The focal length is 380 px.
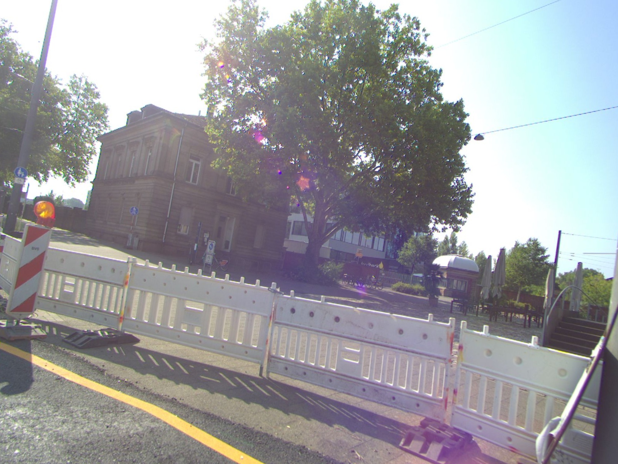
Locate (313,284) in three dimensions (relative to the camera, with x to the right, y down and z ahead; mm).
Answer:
(347, 3607, 27350)

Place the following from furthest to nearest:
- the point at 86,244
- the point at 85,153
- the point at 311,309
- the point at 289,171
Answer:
the point at 85,153 > the point at 86,244 > the point at 289,171 > the point at 311,309

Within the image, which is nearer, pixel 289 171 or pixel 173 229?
pixel 289 171

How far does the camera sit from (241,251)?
3332cm

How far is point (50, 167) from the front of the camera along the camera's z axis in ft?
141

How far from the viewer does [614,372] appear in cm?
806

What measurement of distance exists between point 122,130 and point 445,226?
92.9 ft

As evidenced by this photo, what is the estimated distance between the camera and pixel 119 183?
3366cm

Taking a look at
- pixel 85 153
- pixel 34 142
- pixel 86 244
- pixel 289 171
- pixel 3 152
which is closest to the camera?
pixel 289 171

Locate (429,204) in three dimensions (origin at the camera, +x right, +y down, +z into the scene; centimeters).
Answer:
(872, -188, 2736)

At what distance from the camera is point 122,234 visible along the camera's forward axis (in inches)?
1214

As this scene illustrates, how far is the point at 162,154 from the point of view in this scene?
2823 centimetres

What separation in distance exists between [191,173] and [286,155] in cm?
1543

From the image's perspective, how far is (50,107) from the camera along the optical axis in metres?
38.5

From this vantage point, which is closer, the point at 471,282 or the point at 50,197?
the point at 471,282

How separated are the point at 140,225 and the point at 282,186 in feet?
41.9

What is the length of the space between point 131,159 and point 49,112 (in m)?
14.2

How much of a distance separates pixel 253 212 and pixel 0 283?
27.1 meters

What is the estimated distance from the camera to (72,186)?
46304 millimetres

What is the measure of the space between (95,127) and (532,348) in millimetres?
45091

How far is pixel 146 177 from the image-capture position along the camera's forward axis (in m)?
29.0

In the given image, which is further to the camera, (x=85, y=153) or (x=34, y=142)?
(x=85, y=153)

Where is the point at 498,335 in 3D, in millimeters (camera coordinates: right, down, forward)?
(6179, 3245, 12223)
